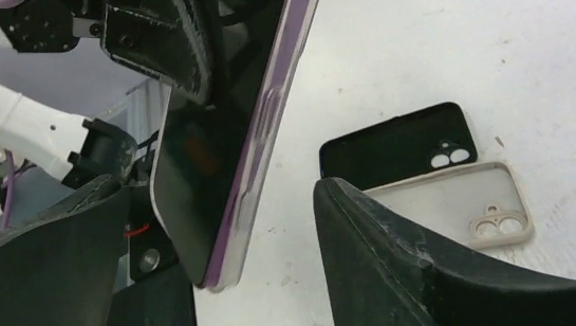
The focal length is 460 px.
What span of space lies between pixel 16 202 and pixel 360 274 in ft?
2.86

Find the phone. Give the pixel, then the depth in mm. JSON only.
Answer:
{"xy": [238, 77], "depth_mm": 160}

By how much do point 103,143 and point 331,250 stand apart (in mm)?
442

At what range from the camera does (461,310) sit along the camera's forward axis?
0.210 ft

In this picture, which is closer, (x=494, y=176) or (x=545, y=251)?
(x=545, y=251)

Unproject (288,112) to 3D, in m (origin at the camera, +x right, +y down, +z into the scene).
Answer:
(-0.002, -0.066, 0.598)

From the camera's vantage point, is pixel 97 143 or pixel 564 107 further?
pixel 97 143

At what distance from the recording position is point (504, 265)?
8.6 cm

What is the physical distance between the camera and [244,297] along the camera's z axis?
0.48m

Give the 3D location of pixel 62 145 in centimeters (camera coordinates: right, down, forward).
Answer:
(-24.9, -1.9, 48.0)

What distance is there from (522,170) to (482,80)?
11.2 cm

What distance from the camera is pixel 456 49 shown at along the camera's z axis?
0.53 meters

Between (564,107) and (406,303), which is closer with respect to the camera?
(406,303)

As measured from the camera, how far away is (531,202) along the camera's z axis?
1.333ft

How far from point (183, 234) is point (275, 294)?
279mm

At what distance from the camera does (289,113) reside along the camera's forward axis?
595mm

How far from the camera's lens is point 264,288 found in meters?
0.47

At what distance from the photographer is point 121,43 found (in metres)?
0.21
